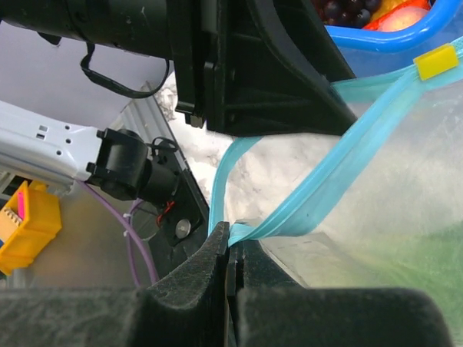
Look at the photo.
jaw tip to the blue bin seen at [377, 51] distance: 210 millimetres
